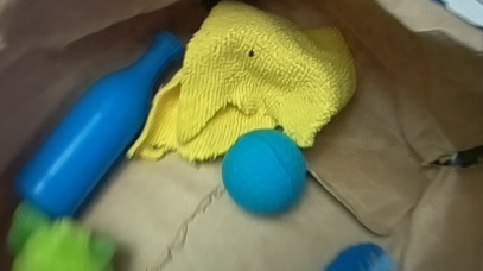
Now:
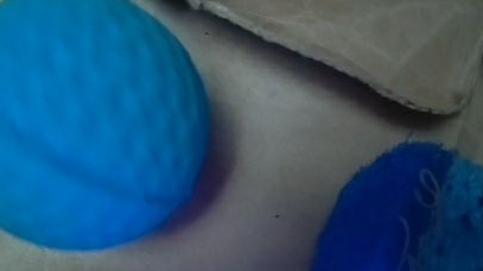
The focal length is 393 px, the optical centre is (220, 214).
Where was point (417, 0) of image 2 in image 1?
[384, 190]
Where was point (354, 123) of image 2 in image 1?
[347, 226]
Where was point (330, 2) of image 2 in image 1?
[352, 182]
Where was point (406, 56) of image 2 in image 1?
[373, 209]
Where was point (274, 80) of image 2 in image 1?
[323, 201]
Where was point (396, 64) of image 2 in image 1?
[368, 211]
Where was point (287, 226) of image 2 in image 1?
[311, 255]
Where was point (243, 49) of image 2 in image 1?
[315, 186]
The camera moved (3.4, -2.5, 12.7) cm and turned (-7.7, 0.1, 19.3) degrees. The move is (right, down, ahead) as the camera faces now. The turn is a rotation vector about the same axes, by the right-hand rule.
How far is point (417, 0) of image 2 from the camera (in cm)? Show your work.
In image 1: (384, 190)
Lens distortion: too large to triangulate
Depth by eye ≈ 7.6 cm
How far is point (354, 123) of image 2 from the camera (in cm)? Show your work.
In image 1: (347, 226)
Lens distortion: small
With the camera's turn undone = (347, 226) rotated by (7.7, -0.1, -19.3) degrees = (336, 131)
Shift in x = 336 - 354 = -18 px
Pixels from centre = 336 - 220 = 116 px
Depth = (focal length * move right - pixels from centre * move ahead) / shift = (393 * 3.4 - 116 * 12.7) / (-18) = (1336.2 - 1473.2) / (-18) = -137 / (-18) = 7.6 cm
